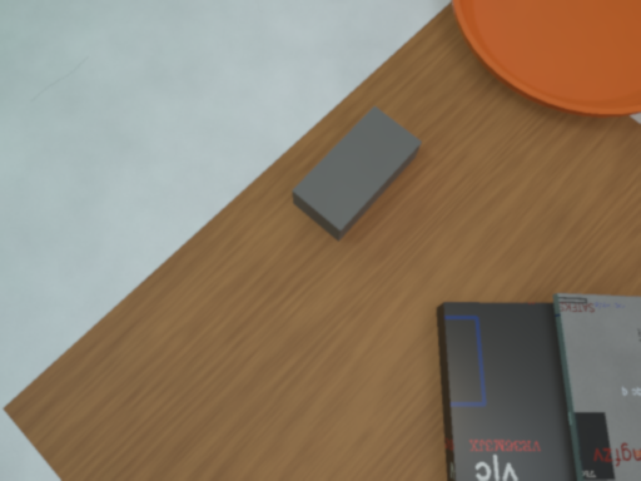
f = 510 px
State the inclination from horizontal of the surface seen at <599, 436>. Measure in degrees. 10
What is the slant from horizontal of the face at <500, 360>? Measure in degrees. 0
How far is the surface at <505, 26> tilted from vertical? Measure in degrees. 90
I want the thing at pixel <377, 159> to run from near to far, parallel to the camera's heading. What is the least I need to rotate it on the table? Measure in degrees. 38
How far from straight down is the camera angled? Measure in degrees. 17
